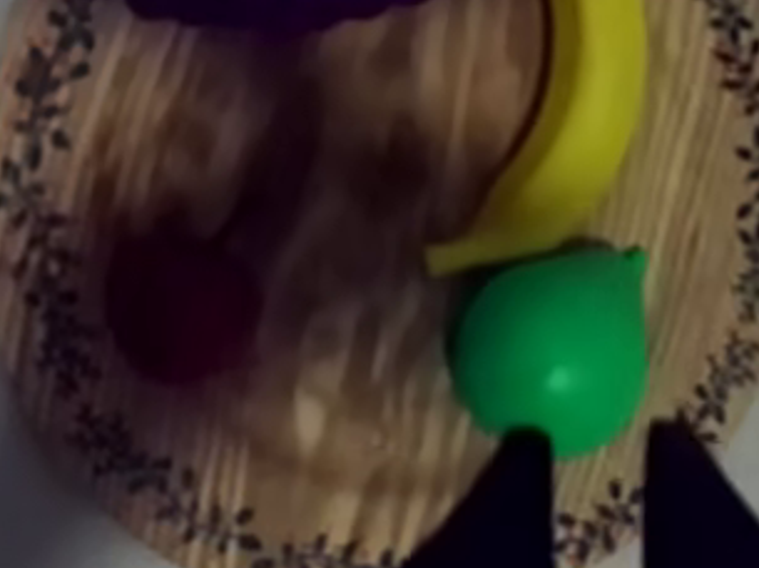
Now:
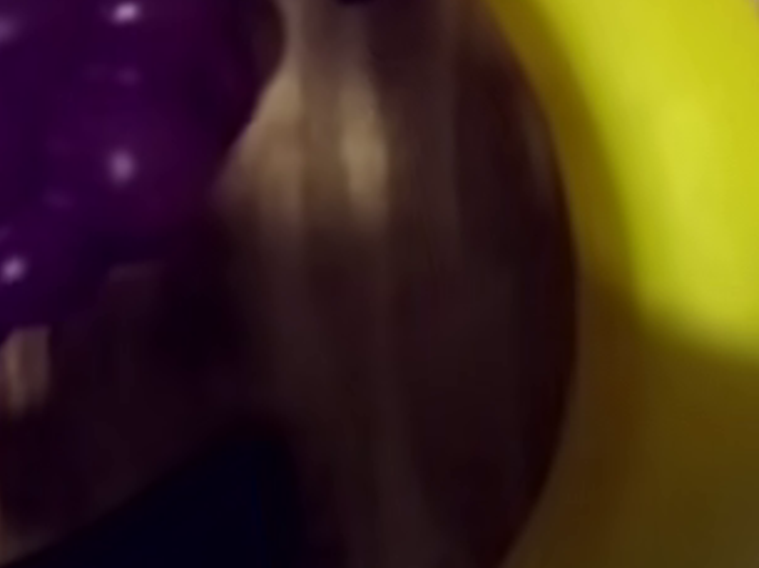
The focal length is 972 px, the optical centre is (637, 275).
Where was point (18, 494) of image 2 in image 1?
[283, 113]
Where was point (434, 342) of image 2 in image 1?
[484, 90]
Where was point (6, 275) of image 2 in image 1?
out of view
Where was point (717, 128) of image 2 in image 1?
[617, 5]
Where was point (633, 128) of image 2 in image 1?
out of view
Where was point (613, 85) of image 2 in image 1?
out of view
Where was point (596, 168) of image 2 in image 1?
[573, 13]
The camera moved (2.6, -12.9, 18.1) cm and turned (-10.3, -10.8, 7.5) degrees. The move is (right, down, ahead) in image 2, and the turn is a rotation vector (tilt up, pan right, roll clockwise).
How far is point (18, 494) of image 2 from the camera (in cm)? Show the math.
Same point in image 1: (283, 113)
Lens distortion: too large to triangulate
Estimated depth ≈ 12.2 cm
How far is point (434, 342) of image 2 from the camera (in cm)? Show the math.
Same point in image 1: (484, 90)
Lens distortion: small
With the camera's turn undone = (484, 90) rotated by (10.3, 10.8, -7.5) degrees = (630, -85)
Shift in y = -85 − 342 = -427 px
Pixels from centre = -85 − 275 = -360 px
Depth = (focal length × move down − pixels from centre × move ahead) / shift = (972 × (-12.9) − (-360) × 18.1) / (-427) = (-12538.8 − (-6516)) / (-427) = -6022.8 / (-427) = 14.1 cm
